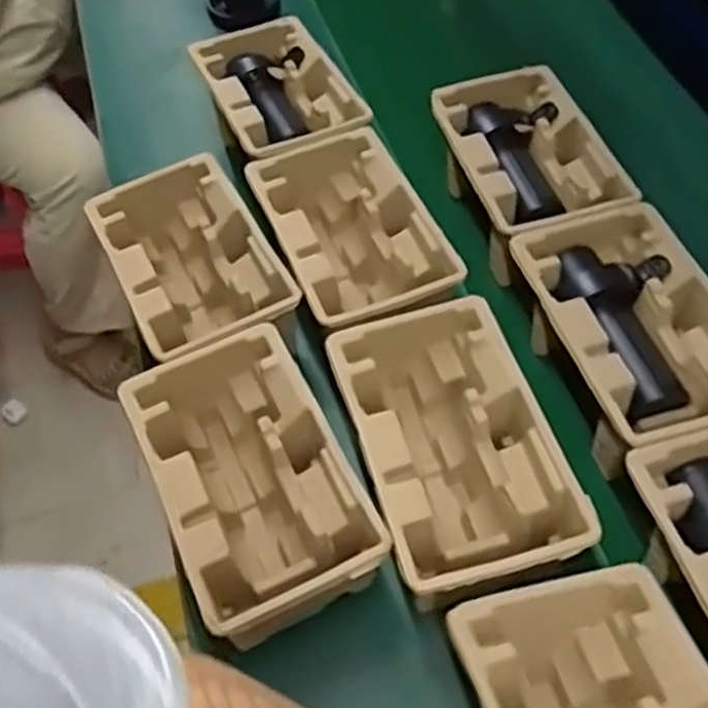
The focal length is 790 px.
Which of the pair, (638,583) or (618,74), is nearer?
(638,583)

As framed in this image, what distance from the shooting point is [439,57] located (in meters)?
1.94

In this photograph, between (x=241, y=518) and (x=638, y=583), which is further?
(x=241, y=518)

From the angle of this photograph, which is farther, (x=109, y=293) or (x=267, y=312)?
(x=109, y=293)

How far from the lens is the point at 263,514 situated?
70.9 cm

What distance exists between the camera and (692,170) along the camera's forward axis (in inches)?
46.23

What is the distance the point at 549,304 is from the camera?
2.315 ft

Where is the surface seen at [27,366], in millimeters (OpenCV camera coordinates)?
(-677, 24, 1605)

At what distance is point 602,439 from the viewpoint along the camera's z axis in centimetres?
71.4

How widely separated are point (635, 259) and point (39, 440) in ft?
4.14

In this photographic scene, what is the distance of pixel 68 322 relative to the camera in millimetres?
1492

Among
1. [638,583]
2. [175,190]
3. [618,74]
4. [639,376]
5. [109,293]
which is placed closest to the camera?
[638,583]

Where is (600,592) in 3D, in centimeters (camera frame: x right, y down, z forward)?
(17.7, 17.0, 60.8)

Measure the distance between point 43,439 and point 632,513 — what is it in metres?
1.25

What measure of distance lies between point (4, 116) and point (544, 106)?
84.9 cm

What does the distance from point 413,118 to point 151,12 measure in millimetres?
871

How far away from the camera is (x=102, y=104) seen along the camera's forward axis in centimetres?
127.0

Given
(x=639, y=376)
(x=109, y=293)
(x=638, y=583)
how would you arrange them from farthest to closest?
(x=109, y=293), (x=639, y=376), (x=638, y=583)

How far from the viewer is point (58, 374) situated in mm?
1607

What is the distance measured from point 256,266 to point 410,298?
0.16m

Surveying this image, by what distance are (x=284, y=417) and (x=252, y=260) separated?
18.0 centimetres

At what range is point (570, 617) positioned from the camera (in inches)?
24.41

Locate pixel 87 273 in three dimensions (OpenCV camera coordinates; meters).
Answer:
(-0.464, -0.140, 1.339)
